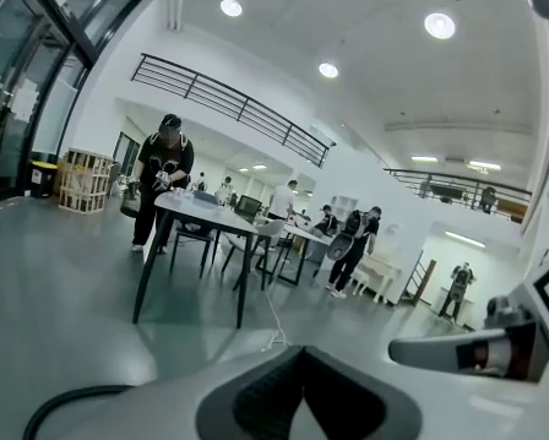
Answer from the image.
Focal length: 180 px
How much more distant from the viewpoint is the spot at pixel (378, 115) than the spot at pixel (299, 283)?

Approximately 12.4 feet

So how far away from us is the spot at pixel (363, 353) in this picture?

Approximately 4.2 feet

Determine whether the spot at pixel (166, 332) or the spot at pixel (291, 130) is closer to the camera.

The spot at pixel (166, 332)

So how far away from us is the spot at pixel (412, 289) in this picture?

Approximately 13.1 feet

